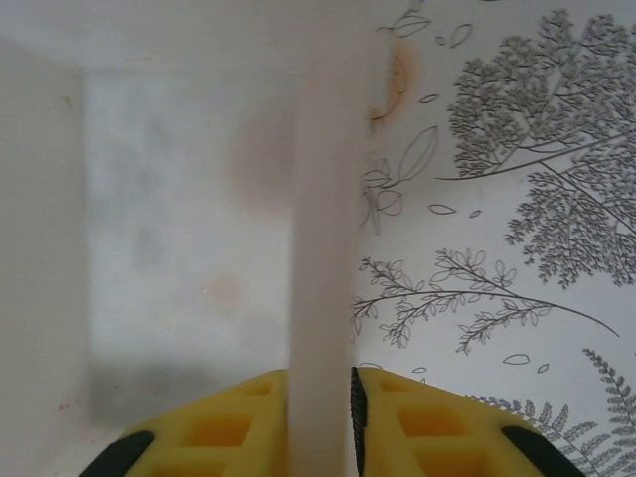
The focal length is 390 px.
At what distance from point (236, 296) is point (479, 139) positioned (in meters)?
0.104

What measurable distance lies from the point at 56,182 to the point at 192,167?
48 mm

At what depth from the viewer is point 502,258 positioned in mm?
133

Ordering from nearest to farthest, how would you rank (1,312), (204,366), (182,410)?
(182,410)
(1,312)
(204,366)

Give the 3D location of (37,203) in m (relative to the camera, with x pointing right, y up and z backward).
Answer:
(-0.098, 0.012, -0.133)

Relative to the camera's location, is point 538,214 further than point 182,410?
Yes

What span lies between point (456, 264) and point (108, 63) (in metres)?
0.145

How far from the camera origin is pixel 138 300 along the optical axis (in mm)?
154

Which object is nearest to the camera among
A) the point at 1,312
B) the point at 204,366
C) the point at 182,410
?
the point at 182,410

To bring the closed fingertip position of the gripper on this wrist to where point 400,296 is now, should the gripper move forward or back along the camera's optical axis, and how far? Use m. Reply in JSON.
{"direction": "forward", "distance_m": 0.046}

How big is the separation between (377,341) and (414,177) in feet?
0.199

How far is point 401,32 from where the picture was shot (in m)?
0.129

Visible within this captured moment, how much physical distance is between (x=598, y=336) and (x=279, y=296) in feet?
0.367

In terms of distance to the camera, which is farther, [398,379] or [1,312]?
[1,312]

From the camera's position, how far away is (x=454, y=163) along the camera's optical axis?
13.2 centimetres

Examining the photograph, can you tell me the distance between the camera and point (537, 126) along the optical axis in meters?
0.127

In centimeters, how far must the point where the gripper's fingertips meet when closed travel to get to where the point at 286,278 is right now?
5.7

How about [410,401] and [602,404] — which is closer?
[410,401]

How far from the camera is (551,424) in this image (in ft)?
0.449

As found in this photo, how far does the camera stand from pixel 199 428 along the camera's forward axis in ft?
0.219

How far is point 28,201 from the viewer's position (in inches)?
5.14

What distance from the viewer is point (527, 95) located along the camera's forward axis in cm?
12.6

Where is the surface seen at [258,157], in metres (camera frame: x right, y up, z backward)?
(-0.022, 0.029, -0.141)

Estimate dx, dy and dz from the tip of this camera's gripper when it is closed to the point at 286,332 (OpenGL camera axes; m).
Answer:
(-0.014, 0.000, -0.053)

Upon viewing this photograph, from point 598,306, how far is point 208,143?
0.486 feet

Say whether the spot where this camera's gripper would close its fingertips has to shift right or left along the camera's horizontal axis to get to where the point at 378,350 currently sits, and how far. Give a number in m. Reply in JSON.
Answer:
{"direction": "right", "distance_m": 0.020}

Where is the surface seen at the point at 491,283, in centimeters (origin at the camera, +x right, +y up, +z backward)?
(5.9, -1.6, -13.4)
